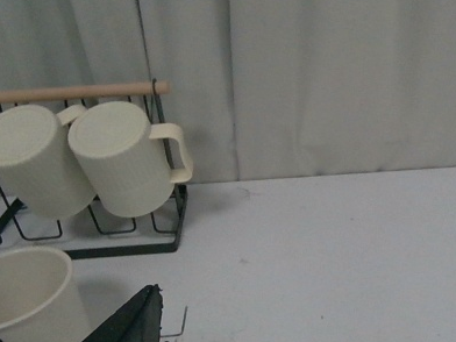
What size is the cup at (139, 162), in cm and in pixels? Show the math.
Physical size: about 11.9 cm
Endpoints: (105, 102), (163, 203)
Apparent size = sqrt((163 - 105)^2 + (203 - 102)^2) = 116 px
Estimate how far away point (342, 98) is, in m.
0.585
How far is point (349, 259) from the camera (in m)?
0.512
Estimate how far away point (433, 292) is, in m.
0.464
